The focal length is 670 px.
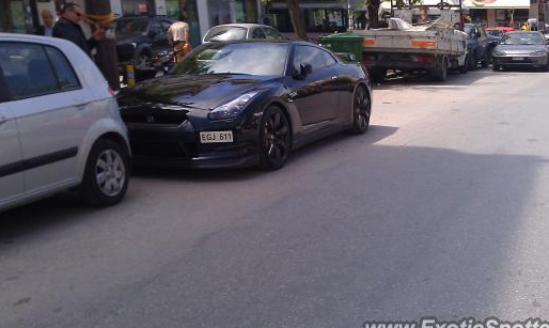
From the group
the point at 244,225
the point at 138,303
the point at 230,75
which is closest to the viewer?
the point at 138,303

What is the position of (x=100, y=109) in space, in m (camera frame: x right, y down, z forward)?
(-1.55, -0.49, 5.95)

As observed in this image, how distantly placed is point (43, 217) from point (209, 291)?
2412mm

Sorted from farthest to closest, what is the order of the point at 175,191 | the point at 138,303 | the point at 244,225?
1. the point at 175,191
2. the point at 244,225
3. the point at 138,303

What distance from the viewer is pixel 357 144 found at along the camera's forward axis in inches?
363

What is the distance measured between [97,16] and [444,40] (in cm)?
1135

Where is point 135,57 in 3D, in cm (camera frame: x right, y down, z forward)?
(-350, -268, 1669)

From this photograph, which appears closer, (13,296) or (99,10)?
(13,296)

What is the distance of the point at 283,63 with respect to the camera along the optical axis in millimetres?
8177

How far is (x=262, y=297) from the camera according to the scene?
159 inches

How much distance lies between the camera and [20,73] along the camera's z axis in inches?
208

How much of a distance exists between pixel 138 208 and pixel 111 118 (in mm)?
864

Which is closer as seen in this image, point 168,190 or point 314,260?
point 314,260

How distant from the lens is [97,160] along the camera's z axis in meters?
5.88

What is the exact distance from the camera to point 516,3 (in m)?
56.5

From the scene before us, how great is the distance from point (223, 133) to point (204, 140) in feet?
0.71

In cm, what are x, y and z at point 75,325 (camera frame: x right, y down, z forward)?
(-110, 89, 369)

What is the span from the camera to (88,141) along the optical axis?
5.73 meters

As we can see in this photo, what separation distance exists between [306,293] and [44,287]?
1664 millimetres

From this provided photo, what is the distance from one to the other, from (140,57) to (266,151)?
10.6 metres

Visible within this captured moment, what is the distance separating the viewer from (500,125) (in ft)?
35.0

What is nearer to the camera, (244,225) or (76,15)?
(244,225)

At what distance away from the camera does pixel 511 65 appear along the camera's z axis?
23.2 m
